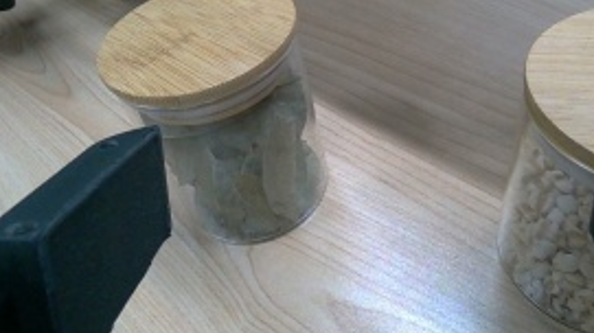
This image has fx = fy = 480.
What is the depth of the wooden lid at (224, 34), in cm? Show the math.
Actual span ≈ 6.4 cm
Edge pixels: (103, 78), (295, 9)
Span in the image = √((295 − 103)² + (78 − 9)²) = 204 px
Depth = focal length × actual span ÷ span in the image = 480 × 6.4 ÷ 204 = 15.1 cm
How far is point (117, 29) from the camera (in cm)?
16.6
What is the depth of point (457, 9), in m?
0.29
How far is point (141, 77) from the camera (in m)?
0.14
